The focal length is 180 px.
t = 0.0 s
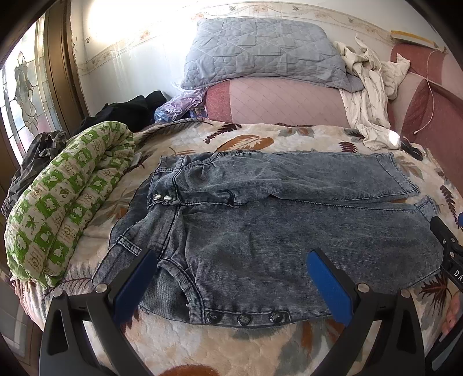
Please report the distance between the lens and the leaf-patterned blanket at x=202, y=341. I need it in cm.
approx. 14.4 centimeters
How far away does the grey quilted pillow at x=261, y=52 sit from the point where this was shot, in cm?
approx. 43.1 centimeters
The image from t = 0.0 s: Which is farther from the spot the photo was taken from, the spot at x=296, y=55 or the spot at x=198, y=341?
the spot at x=296, y=55
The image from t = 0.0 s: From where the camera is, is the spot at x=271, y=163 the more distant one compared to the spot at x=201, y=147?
no
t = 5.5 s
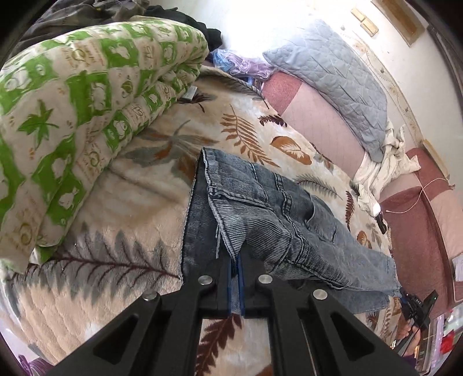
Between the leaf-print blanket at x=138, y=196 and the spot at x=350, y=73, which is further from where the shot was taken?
the spot at x=350, y=73
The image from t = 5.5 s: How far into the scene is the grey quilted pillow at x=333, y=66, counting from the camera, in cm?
approx. 41.1 centimeters
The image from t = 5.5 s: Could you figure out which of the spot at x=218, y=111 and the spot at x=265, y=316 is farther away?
the spot at x=218, y=111
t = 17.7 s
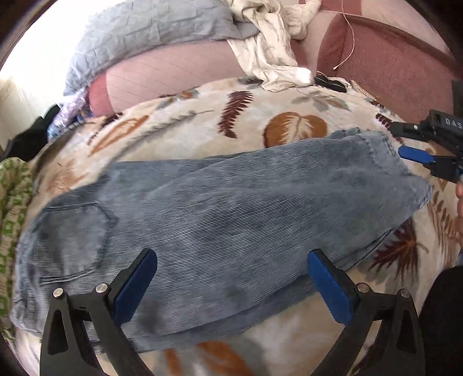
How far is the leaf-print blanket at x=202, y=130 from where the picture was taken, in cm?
approx. 29.6 centimeters
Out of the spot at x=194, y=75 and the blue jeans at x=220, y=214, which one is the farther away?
the spot at x=194, y=75
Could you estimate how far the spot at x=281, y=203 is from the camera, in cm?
approx. 16.2 centimeters
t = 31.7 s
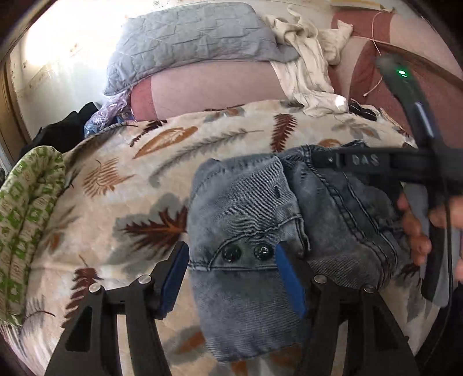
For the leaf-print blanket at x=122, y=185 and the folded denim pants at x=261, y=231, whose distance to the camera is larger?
the leaf-print blanket
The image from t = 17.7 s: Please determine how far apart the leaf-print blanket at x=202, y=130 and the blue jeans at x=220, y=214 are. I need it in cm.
approx. 19.8 centimeters
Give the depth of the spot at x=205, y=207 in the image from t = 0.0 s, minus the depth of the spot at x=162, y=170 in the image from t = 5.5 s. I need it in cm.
7.6 centimeters
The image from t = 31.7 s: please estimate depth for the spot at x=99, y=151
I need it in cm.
approx. 40.9 centimeters
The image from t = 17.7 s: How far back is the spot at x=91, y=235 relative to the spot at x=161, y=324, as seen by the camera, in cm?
approx. 4.4 centimeters
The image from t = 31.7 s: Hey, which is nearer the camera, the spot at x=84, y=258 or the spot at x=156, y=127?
the spot at x=84, y=258
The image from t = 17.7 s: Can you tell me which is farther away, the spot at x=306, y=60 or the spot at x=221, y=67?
the spot at x=306, y=60
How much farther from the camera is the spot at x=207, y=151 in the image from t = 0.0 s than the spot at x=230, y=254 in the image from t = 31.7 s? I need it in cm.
32.8 centimeters
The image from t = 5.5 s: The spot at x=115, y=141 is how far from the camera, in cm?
approx. 15.7 centimeters
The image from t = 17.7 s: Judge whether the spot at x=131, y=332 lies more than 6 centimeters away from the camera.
yes
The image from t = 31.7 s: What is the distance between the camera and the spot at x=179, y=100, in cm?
approx. 48.5 centimeters
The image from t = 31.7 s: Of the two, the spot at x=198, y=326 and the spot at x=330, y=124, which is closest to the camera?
the spot at x=198, y=326
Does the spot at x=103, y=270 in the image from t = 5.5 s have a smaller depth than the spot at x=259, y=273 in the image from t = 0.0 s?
yes
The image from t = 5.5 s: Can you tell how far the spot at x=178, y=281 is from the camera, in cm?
approx. 15.1 centimeters
